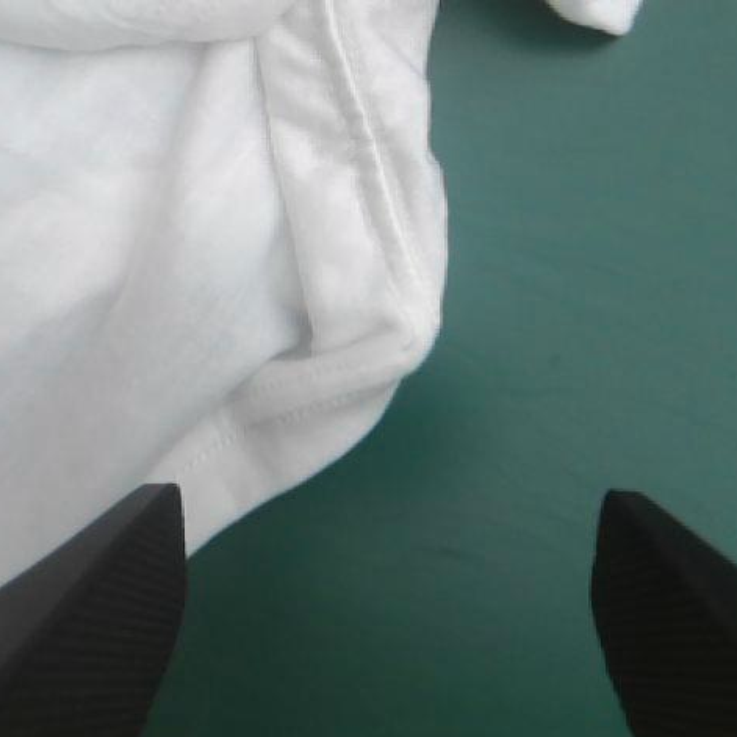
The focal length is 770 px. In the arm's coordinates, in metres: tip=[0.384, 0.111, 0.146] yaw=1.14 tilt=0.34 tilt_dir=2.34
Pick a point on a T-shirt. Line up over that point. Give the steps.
T-shirt: at (86, 235)
Spot straight below the gripper: (352, 458)
Gap right in the image ≈ -0.060 m
Gap up in the image ≈ 0.052 m
Image right, in the arm's axes = (cos(yaw), sin(yaw)) = (cos(1.14), sin(1.14)) = (0.418, 0.909)
Image up, in the arm's axes = (-sin(yaw), cos(yaw)) = (-0.909, 0.418)
Move = gap right × image right + gap up × image up = -0.060 × (0.418, 0.909) + 0.052 × (-0.909, 0.418) = (-0.072, -0.033) m
Goal = tip + move = (0.384, 0.111) + (-0.072, -0.033) = (0.312, 0.078) m
Length of the move = √((-0.072)² + (-0.033)²) = 0.079 m
Lined up already (within 0.02 m)? 0.079 ≥ 0.02, so no
